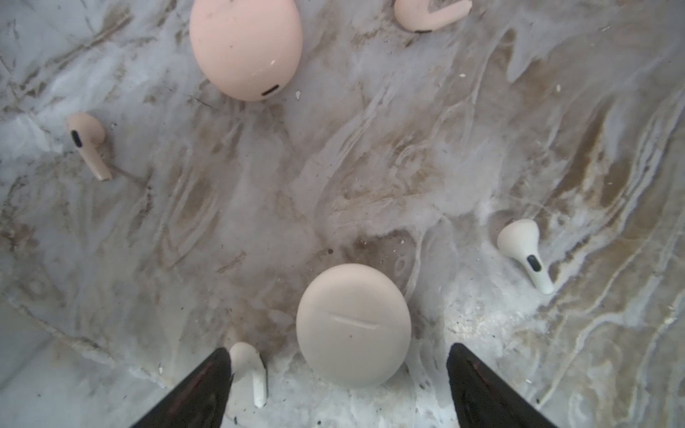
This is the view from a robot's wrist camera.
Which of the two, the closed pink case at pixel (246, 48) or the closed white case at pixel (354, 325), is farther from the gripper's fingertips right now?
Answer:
closed pink case
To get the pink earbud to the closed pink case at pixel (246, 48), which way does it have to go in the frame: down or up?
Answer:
up
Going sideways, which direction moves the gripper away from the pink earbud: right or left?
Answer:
right
